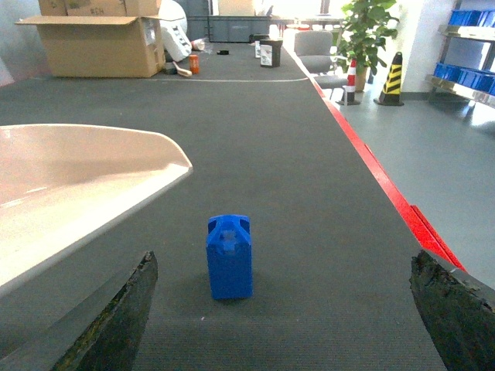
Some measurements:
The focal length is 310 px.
1. Horizontal alignment with the red strip located at x=423, y=231 requires moving which way, left or right? Tell me briefly.
Right.
2. Approach-axis distance from fingertips to the red strip located at x=423, y=231, please. Use centimeters. Tell me briefly.
28.8 centimetres.
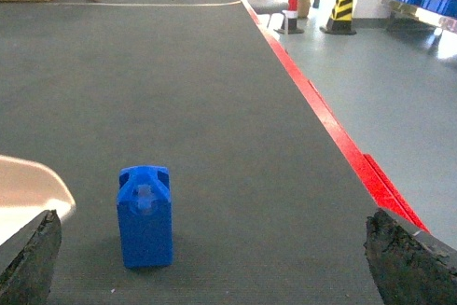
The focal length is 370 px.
3. Horizontal alignment with the red strip located at x=387, y=196 requires moving which way, left or right? Tell me briefly.
Right.
4. Approach-axis distance from fingertips to the red strip located at x=387, y=196, please. Use centimeters. Tell me briefly.
26.8 centimetres.
